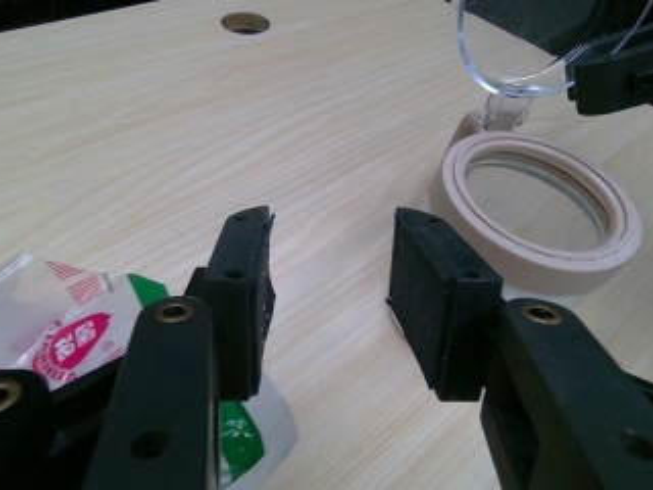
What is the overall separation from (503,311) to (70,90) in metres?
0.37

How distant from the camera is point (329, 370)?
219mm

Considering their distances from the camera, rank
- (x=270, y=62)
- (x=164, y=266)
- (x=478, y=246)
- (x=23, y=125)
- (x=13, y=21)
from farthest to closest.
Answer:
(x=13, y=21) > (x=270, y=62) > (x=23, y=125) > (x=164, y=266) > (x=478, y=246)

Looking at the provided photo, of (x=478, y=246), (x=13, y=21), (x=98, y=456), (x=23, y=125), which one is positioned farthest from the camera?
(x=13, y=21)

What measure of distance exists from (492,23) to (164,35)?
1.076ft

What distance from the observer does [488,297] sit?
79 mm

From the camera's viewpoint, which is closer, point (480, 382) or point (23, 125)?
point (480, 382)

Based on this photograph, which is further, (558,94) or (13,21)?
(13,21)

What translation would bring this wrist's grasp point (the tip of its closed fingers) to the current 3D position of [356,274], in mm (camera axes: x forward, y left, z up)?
(147, -13, -15)

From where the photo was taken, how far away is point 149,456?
51mm

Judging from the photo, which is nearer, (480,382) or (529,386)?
(529,386)

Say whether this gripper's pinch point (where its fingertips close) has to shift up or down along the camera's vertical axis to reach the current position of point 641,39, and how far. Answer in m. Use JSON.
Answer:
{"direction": "up", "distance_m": 0.086}

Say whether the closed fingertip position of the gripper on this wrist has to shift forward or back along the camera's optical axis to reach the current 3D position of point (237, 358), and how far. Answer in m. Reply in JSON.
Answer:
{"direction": "back", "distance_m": 0.032}

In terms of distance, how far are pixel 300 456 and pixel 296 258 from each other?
109 mm

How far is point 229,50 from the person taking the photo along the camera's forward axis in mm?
403

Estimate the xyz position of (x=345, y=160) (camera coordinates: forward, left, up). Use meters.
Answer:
(0.324, -0.013, 0.061)

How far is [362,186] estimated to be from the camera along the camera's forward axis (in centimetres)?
30.8

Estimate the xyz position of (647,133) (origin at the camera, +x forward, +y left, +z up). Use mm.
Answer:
(405, -283, 98)

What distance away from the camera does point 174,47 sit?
1.289ft

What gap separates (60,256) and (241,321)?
8.24 inches

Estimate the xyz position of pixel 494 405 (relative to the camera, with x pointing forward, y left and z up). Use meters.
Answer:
(0.077, -0.029, -0.027)

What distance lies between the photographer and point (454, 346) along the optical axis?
3.23 inches

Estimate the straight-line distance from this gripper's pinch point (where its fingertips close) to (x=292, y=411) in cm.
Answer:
12.1

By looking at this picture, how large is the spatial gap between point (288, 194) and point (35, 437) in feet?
0.81

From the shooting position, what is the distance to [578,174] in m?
0.20

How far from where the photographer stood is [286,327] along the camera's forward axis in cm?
23.1

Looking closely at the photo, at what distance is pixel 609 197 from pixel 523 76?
0.205 ft
